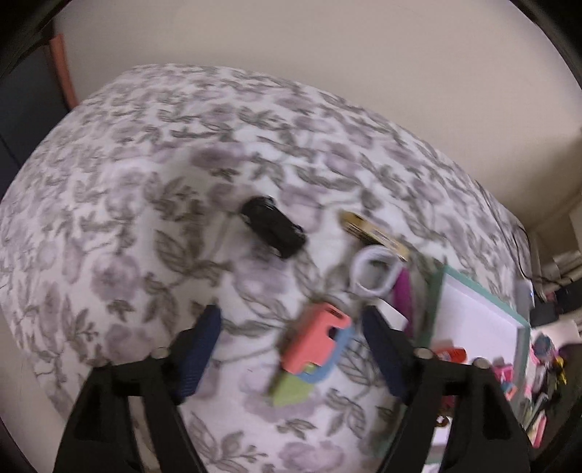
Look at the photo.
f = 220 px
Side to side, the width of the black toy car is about 3.2 cm.
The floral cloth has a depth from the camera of 20.6 cm.
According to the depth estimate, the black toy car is 20.6 cm from the camera.
